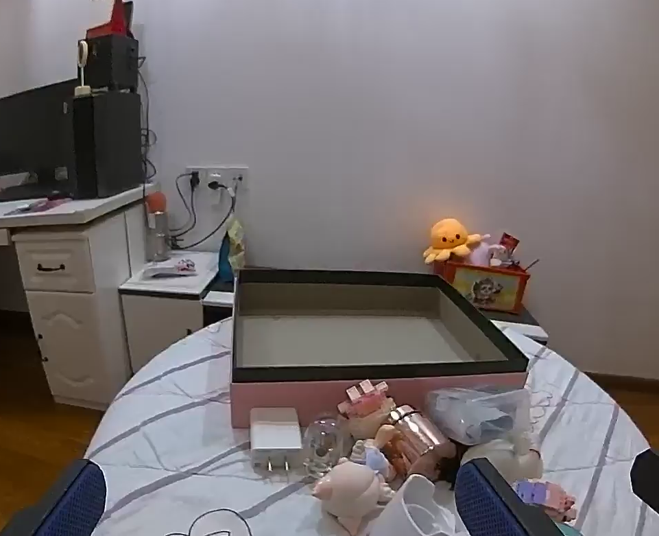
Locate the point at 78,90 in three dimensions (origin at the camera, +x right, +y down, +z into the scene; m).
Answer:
(-0.796, -0.633, 1.143)

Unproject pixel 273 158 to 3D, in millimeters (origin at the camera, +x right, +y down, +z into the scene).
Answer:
(-199, -416, 1548)

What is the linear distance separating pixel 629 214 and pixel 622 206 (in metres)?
0.06

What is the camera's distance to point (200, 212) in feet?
5.26

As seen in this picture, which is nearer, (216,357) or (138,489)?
(138,489)

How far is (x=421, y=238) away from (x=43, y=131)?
1.55 meters

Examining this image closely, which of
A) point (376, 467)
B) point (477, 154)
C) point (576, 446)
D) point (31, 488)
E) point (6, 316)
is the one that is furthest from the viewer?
point (6, 316)

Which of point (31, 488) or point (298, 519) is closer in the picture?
point (298, 519)

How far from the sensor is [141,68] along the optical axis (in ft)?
4.70

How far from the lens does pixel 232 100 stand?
148.1cm

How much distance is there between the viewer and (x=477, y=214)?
1.58 m

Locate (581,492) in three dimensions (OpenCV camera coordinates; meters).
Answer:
(0.224, 0.176, 0.277)

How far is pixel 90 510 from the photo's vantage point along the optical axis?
0.08m

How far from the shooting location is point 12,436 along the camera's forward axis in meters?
1.08

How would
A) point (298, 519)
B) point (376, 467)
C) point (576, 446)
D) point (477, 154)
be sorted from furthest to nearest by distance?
point (477, 154), point (576, 446), point (376, 467), point (298, 519)

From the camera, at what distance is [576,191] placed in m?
1.53

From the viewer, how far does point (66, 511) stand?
0.07m

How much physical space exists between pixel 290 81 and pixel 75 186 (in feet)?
2.76

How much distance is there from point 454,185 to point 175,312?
111.5cm

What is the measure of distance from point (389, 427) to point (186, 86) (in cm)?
154.0

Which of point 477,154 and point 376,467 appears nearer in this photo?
point 376,467

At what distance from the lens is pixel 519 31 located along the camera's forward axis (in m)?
1.35

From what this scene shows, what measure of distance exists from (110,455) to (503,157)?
1.61 m
